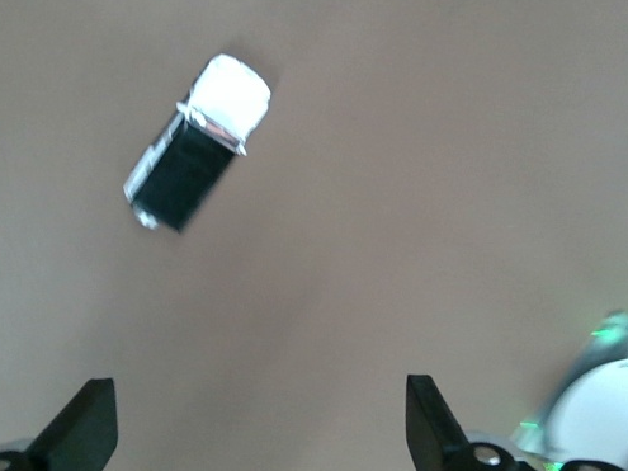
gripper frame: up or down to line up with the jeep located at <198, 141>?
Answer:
It's up.
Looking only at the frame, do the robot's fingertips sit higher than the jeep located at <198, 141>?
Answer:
Nope.
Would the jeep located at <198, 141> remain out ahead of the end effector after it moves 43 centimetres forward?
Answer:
nope
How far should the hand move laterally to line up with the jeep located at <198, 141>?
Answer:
5.7 centimetres left, more or less.
